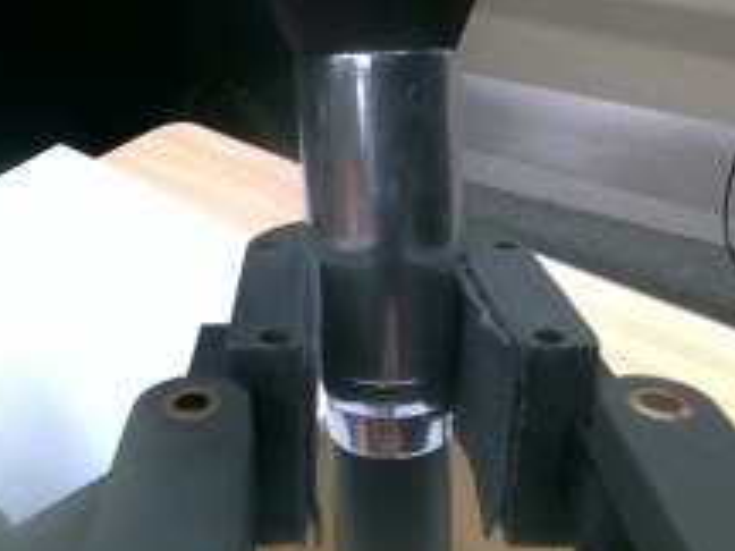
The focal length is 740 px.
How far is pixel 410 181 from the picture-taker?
0.08 meters

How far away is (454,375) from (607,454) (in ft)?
0.09

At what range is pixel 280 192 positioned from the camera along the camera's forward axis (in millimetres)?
486

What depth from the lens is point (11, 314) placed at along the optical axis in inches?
14.71

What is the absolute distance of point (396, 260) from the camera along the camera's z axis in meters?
0.08

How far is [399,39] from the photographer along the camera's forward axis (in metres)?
0.07

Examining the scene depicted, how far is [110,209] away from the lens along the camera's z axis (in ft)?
1.46

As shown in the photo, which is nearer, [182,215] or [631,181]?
[182,215]

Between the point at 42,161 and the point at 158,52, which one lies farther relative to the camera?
the point at 158,52

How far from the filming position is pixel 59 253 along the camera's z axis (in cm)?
41.2

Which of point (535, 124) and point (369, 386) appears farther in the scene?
point (535, 124)

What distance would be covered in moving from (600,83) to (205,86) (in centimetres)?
74.2

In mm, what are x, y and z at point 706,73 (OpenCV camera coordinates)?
(571, -345, 1276)

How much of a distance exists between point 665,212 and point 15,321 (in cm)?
136.1

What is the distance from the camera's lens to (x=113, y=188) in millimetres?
464

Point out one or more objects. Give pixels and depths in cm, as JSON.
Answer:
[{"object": "brush", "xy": [382, 175], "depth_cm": 7.8}]

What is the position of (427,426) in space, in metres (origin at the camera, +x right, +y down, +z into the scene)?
(0.007, 0.018, 0.092)

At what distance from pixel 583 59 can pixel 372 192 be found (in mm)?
1433
